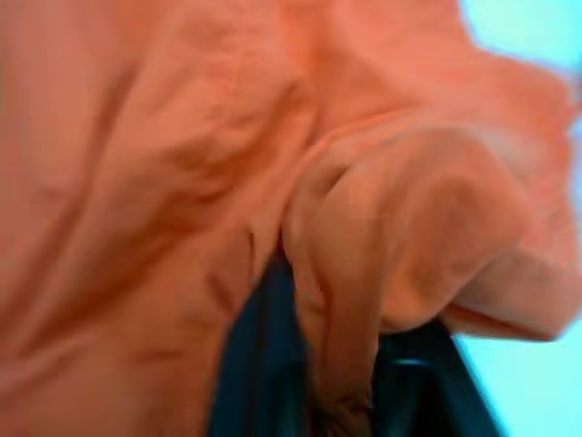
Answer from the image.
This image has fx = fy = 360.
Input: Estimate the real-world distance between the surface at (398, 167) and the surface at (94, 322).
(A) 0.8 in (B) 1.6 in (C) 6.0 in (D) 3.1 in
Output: (D) 3.1 in
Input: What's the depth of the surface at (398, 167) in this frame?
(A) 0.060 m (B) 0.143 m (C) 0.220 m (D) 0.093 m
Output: (A) 0.060 m
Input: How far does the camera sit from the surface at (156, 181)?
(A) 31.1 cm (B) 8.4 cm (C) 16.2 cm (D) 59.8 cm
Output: (B) 8.4 cm
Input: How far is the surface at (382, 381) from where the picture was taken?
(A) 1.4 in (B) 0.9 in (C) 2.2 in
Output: (C) 2.2 in
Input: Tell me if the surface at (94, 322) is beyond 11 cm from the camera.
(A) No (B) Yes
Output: (A) No
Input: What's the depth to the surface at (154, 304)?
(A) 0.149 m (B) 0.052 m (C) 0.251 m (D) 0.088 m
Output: (D) 0.088 m
